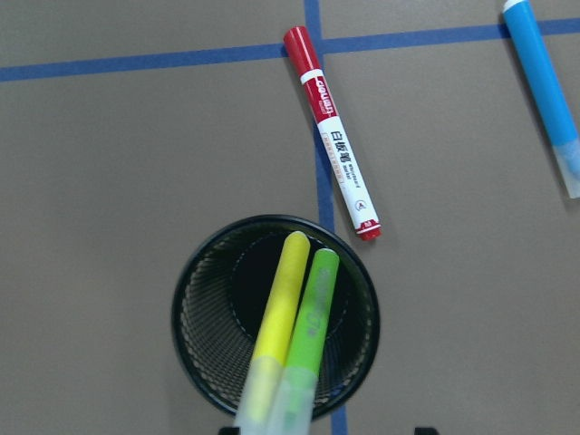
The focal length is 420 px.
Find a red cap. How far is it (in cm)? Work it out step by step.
Pixel: (296, 38)
Opposite edges: (292, 28), (308, 70)
Apparent size = √((308 − 292)² + (70 − 28)²) = 45 px
True size ≈ 2.9 cm
Distance = focal length × true size / apparent size = 420 × 2.9 / 45 = 27.1 cm
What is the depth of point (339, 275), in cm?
25.4
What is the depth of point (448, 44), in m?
0.27
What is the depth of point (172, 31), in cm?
28.2
